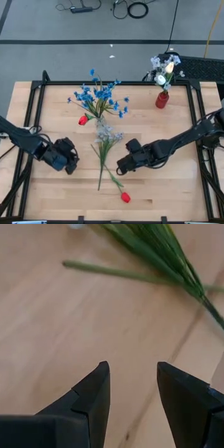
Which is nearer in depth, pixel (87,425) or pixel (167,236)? pixel (87,425)
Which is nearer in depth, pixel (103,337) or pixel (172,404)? pixel (172,404)
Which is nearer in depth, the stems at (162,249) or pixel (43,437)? pixel (43,437)
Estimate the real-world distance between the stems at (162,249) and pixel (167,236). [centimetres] roughly 1.6 cm
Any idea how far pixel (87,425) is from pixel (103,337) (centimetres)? roughly 10.9 cm
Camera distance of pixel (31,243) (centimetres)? roughly 16.5 cm
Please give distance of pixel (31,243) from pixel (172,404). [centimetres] roughly 16.1 cm
